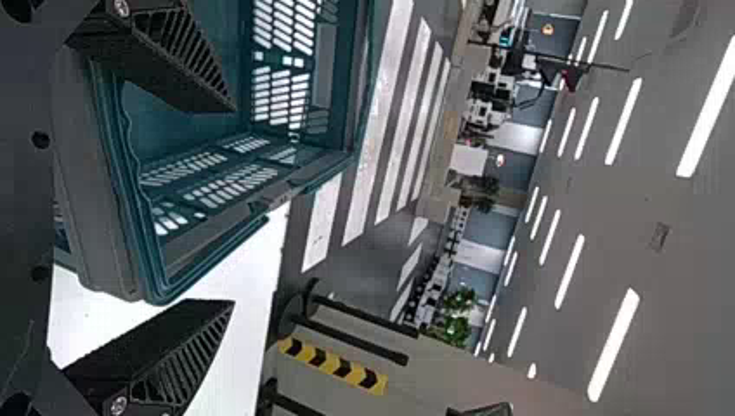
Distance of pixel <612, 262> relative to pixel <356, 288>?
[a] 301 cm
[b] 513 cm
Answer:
[a]
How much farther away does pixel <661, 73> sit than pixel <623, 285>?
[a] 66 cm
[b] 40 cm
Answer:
[a]
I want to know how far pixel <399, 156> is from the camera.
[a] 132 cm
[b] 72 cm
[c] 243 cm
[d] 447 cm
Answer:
[d]
